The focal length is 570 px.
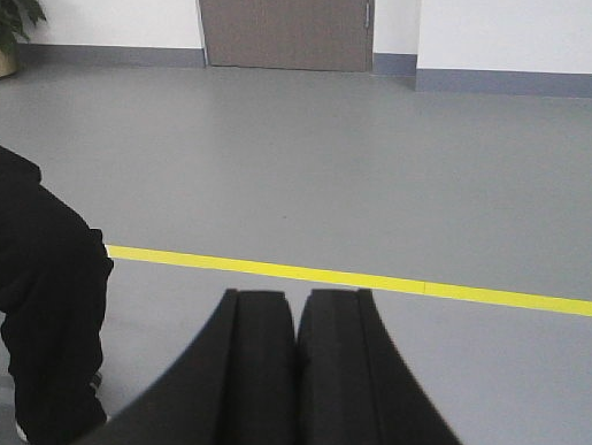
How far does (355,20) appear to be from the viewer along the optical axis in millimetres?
2777

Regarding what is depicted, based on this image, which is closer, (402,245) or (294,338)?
(294,338)

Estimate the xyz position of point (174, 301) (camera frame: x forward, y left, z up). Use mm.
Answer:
(1481, 312, -202)

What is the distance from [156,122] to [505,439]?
1925 mm

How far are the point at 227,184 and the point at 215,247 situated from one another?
37.8 cm

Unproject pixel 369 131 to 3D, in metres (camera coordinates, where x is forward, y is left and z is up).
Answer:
(2.291, -0.300, 0.371)

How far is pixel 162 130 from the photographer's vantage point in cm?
242.3

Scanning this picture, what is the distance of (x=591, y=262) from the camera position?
1.517m

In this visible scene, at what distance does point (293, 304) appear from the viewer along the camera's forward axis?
1426 mm

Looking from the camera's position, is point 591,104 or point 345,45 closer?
point 591,104

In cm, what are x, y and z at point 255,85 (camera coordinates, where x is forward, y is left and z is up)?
(282.6, 20.3, 69.1)

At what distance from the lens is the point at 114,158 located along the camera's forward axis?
7.268 feet

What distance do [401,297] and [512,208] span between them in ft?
1.829

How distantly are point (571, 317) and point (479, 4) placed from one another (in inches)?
61.06

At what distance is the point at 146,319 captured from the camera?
4.698 feet

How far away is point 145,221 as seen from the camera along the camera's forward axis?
182.2 cm

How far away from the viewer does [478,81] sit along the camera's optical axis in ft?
8.365

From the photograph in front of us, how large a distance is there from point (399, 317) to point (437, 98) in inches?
57.70

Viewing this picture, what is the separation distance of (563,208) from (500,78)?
39.05 inches

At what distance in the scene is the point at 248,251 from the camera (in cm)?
165.0

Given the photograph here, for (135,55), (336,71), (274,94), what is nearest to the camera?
(274,94)

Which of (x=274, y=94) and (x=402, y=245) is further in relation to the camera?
(x=274, y=94)

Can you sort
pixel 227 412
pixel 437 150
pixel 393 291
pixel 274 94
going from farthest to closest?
pixel 274 94
pixel 437 150
pixel 393 291
pixel 227 412
